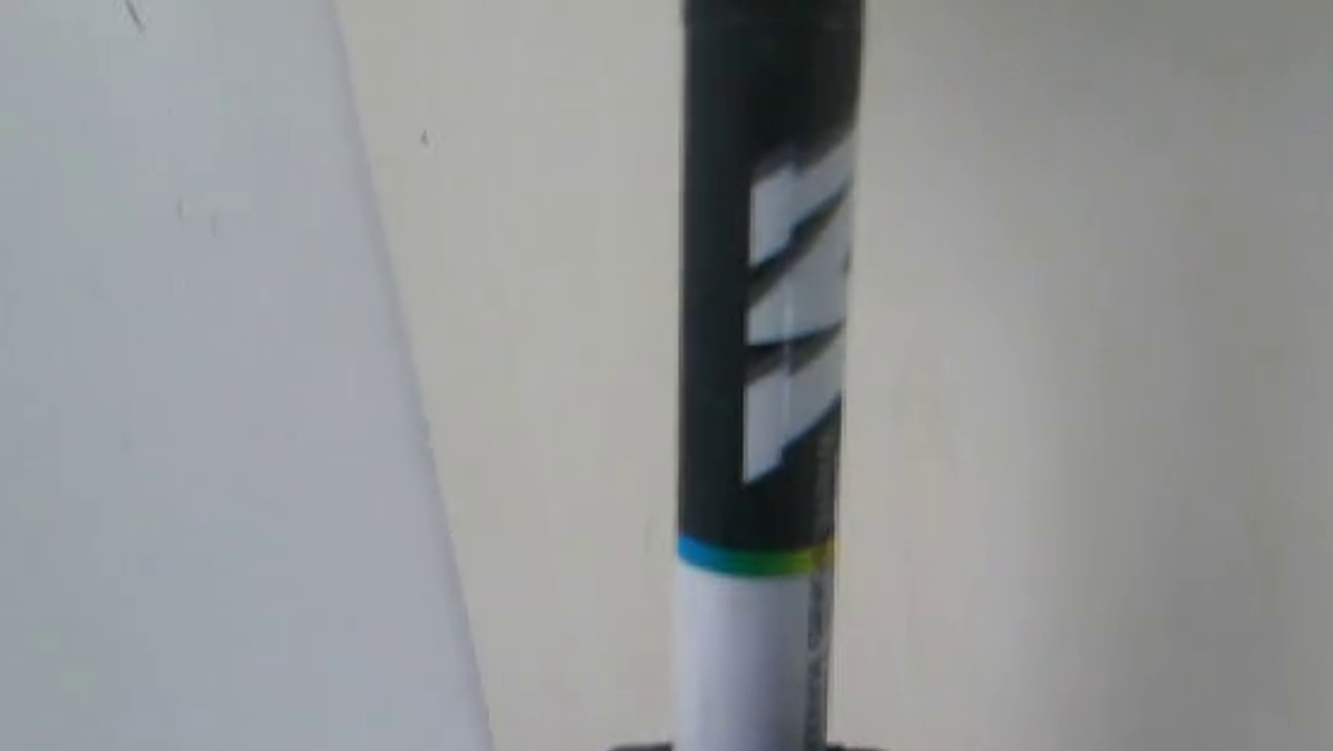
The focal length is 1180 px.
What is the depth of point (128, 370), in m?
0.231
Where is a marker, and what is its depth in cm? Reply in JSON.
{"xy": [775, 65], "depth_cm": 8.4}
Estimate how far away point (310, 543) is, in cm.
25.3
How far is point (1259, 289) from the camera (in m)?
0.118
